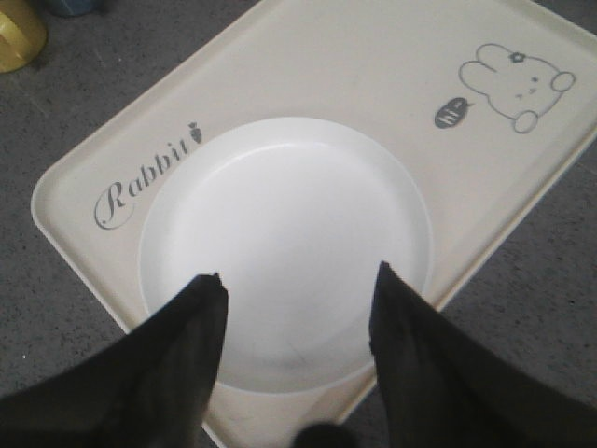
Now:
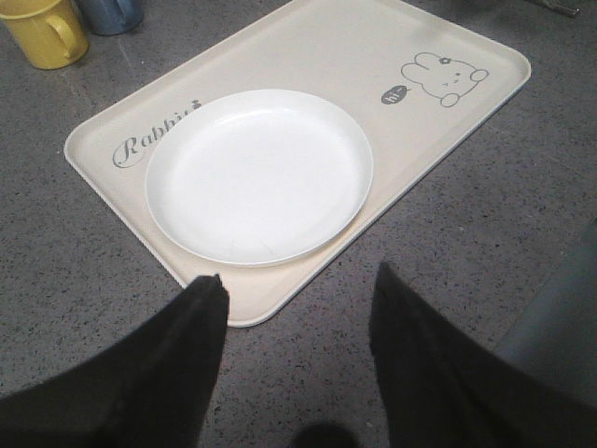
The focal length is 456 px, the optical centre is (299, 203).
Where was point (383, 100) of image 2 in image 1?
[438, 121]
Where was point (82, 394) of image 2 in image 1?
on the gripper
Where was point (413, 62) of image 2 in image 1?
[475, 59]
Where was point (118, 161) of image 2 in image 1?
[101, 220]
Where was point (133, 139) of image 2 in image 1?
[118, 185]
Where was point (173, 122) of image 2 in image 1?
[166, 160]
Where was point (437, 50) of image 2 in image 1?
[507, 41]
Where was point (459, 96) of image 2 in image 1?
[537, 116]
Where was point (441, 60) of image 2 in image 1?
[512, 56]
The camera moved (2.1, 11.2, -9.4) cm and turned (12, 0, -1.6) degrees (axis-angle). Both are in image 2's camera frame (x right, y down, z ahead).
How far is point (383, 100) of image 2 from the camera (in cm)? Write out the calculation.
Same point in image 1: (438, 121)
Lens distortion: small
Corrected for the turn = (438, 121) rotated by (-12, 0, 1.6) degrees = (437, 221)
Parallax in y = 221 - 100 = 121 px
Pixels from centre = 221 - 203 = 18 px
Depth = (focal length * move down - pixels from centre * move ahead) / parallax = (456 * 11.2 - 18 * (-9.4)) / 121 = (5107.2 - (-169.2)) / 121 = 5276.4 / 121 = 43.6 cm
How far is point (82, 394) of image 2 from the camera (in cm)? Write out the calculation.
Same point in image 1: it moves with the camera, so can't triangulate
Depth ~ 6.7 cm
